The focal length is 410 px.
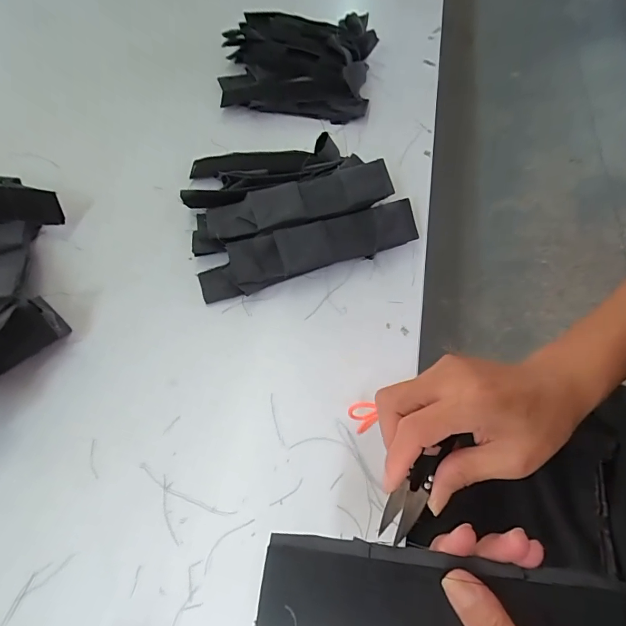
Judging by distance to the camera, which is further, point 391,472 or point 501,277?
point 501,277

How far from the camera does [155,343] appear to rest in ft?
1.37

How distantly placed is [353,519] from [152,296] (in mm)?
306

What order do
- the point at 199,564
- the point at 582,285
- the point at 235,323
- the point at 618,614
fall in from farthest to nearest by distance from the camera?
the point at 582,285, the point at 235,323, the point at 199,564, the point at 618,614

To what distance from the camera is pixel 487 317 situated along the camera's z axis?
4.407ft

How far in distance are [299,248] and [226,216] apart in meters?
0.09

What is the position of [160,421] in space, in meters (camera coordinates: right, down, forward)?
(-0.136, 0.097, 0.367)

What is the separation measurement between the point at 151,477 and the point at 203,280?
0.20 m

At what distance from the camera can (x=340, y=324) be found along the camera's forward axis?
0.42 m

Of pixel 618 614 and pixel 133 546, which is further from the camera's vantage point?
pixel 133 546

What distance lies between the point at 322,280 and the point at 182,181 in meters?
0.25

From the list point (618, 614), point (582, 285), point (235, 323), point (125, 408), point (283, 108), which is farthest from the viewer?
point (582, 285)

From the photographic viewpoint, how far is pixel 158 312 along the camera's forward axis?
1.445 ft

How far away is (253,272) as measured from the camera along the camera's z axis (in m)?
0.42

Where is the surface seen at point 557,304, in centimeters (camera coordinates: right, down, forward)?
(77.9, -2.6, 130.7)

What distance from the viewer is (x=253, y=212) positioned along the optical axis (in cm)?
44.5

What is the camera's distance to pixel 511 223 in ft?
4.82

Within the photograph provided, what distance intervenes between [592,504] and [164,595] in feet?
1.04

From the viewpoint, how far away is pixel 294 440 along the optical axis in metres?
0.36

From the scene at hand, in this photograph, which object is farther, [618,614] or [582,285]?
[582,285]

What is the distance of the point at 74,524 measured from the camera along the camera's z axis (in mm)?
331

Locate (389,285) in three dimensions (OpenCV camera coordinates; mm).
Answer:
(82, -29, 442)

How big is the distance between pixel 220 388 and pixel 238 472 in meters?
0.08
